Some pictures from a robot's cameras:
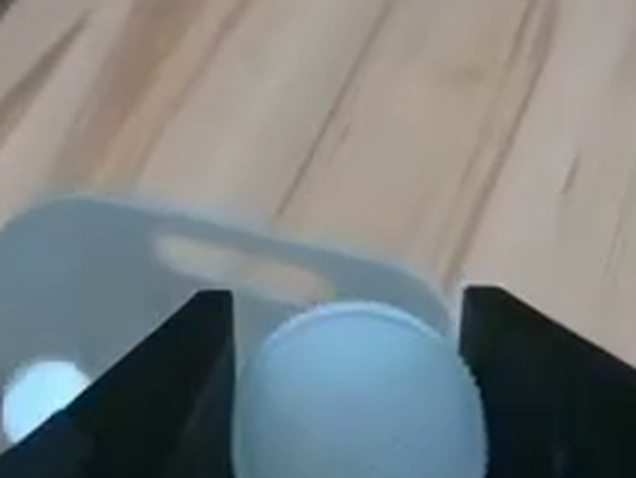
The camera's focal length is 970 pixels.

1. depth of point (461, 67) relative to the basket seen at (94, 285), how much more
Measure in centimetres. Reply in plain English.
I'd say 8.0 centimeters.
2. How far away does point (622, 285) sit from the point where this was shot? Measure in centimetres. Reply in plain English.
The depth is 34.9 centimeters.
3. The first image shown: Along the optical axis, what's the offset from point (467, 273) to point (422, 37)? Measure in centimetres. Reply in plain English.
by 6.2 centimeters
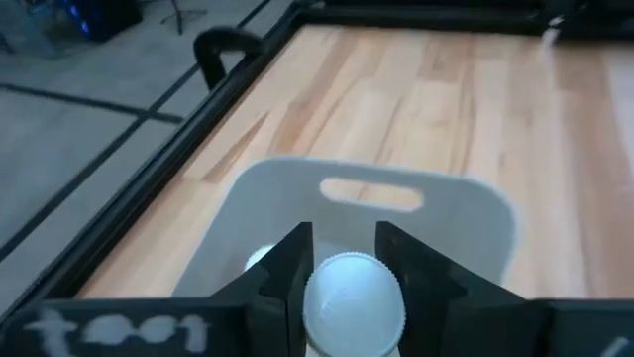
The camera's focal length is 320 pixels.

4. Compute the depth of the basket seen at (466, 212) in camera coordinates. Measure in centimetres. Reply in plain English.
16.7 centimeters from the camera.
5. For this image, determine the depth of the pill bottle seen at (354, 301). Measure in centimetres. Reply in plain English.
About 7.6 centimeters from the camera.
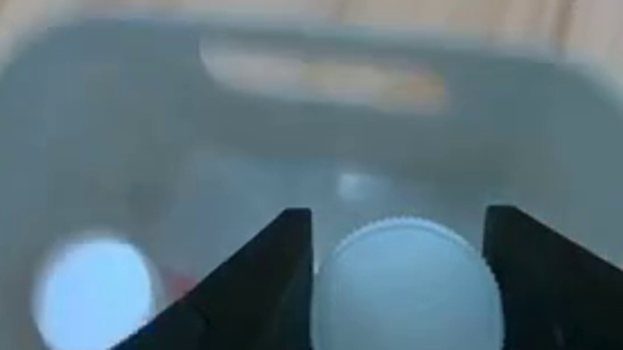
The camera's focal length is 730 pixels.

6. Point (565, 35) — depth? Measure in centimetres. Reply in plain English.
About 22.3 centimeters from the camera.
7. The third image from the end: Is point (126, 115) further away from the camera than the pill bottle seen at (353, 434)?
Yes.
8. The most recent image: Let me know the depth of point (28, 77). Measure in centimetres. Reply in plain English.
It's about 17.2 centimeters away.
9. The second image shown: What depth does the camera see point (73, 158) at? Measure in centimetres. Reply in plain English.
Depth: 164.4 centimeters.
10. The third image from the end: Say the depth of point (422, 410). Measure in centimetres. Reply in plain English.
Somewhere near 9.6 centimeters.
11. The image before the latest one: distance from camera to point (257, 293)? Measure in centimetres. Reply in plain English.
About 6.1 centimeters from the camera.
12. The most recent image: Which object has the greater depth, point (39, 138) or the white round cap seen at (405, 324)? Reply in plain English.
The farther one is point (39, 138).
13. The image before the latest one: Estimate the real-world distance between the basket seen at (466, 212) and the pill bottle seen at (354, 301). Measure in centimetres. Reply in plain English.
My estimate is 11.4 centimeters.
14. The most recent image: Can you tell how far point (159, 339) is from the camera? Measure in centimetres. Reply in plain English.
Roughly 6.9 centimeters.
